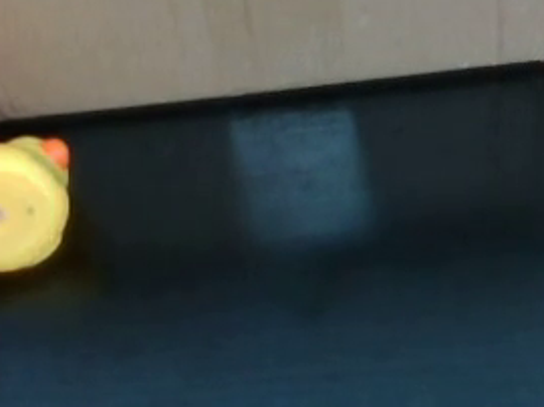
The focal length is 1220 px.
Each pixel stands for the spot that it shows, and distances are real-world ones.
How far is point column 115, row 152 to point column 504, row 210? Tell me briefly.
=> Close to 15.3cm.
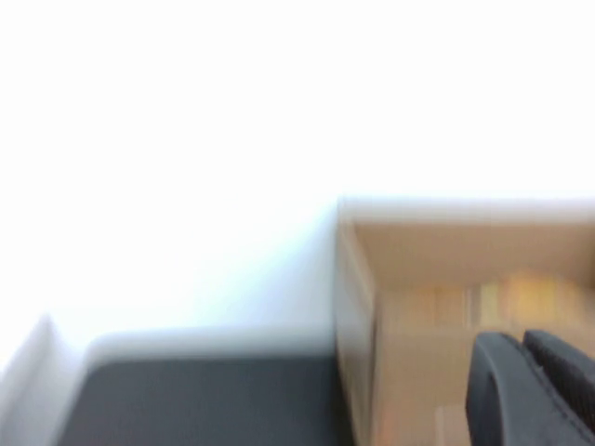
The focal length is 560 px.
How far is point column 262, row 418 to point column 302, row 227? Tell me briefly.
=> Close to 20.9cm.
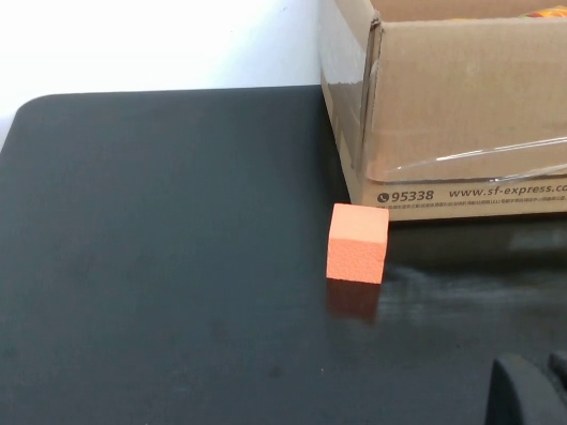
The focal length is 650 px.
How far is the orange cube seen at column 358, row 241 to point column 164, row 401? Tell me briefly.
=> Close to 15.4cm.
